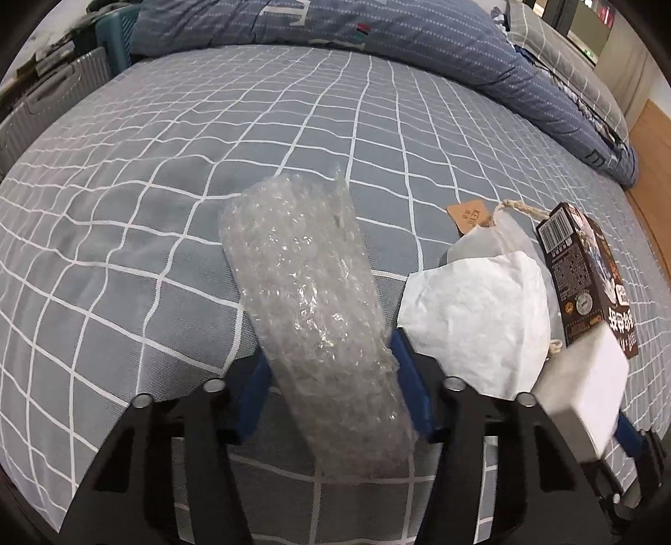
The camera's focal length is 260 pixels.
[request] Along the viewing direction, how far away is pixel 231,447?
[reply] Roughly 8.7cm
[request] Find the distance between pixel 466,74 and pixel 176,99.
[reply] Roughly 68.2cm
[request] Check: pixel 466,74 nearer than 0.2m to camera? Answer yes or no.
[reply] No
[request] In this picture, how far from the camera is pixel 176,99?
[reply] Roughly 24.8cm
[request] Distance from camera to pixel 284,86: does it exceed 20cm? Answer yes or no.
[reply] Yes
